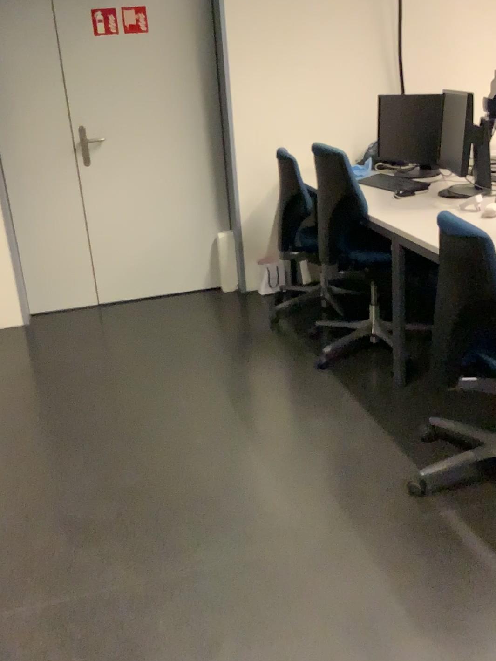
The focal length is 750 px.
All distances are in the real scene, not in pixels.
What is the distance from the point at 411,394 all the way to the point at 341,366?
0.43 m

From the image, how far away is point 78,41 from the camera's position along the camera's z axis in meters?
4.21

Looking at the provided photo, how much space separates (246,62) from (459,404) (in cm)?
238

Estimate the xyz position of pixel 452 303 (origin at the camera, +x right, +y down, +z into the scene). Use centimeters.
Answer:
(63, -8, 231)

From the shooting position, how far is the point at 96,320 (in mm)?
4450

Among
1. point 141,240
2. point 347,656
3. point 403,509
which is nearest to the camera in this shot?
point 347,656

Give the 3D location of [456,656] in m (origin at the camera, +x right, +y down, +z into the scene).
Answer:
(0.52, 0.82, 1.90)

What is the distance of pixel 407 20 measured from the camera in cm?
443

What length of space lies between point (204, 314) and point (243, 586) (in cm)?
240

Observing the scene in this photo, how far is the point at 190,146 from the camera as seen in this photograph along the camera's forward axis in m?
4.57

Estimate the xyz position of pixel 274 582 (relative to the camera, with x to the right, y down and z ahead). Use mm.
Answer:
(78, 737, 2202)

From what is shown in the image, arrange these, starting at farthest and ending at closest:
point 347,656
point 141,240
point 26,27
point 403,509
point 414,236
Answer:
point 141,240, point 26,27, point 414,236, point 403,509, point 347,656

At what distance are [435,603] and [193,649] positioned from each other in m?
0.67

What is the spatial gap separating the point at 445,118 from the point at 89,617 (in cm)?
292

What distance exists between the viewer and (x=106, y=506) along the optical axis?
2.64 meters

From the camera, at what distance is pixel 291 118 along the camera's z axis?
445 centimetres

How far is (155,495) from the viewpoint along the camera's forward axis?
106 inches

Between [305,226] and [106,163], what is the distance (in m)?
1.27

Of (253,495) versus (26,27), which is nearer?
(253,495)

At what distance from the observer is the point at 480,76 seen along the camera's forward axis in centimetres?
457

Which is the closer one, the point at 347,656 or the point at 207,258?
the point at 347,656

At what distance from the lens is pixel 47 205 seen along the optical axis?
4.45m

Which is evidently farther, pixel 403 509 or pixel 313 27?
pixel 313 27
